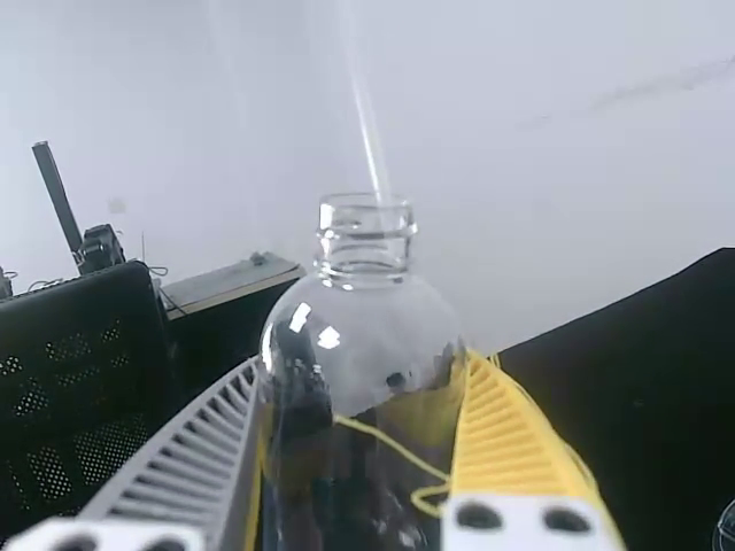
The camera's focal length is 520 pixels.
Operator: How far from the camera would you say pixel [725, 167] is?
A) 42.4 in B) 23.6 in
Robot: B
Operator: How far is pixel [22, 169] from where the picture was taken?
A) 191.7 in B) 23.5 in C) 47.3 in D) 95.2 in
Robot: C
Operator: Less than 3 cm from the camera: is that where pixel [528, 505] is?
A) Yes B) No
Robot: B
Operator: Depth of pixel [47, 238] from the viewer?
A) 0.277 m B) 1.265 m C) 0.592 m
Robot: B
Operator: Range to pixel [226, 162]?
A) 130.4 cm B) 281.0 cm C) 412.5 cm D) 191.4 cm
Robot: A
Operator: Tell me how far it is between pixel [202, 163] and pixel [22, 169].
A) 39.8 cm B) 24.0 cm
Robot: A
